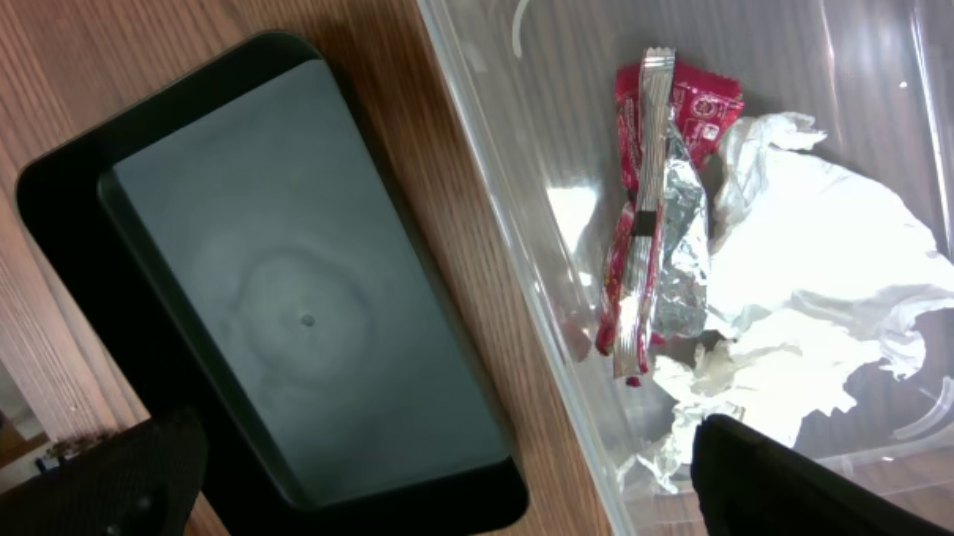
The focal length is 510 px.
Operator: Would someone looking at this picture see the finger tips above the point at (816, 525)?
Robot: yes
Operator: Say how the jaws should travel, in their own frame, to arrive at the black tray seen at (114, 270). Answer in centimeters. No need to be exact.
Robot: left by 19, then down by 7, then forward by 19
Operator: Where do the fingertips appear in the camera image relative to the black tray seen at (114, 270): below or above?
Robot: below
